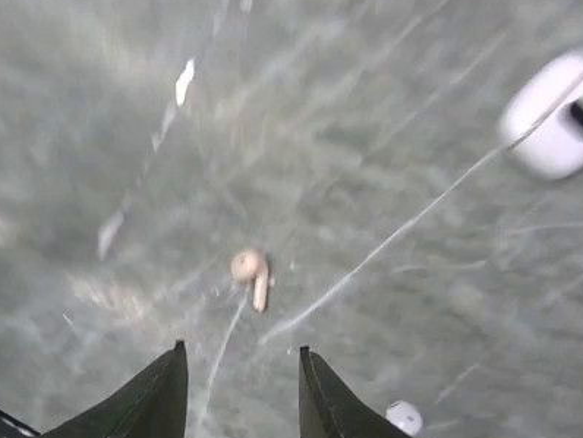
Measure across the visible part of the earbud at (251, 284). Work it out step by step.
True size ≈ 3.0 cm
Edge pixels: (248, 249), (254, 308)
Size in pixels = √((254 - 248)² + (308 - 249)²) = 59 px
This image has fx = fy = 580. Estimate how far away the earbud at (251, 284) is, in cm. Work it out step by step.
Distance = focal length · true size / size in pixels = 580 · 3.0 / 59 = 29.5 cm
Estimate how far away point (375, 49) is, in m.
0.284
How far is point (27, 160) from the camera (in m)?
0.308
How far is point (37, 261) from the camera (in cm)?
31.1
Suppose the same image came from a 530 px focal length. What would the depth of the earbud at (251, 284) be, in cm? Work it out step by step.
Distance = focal length · true size / size in pixels = 530 · 3.0 / 59 = 26.9 cm
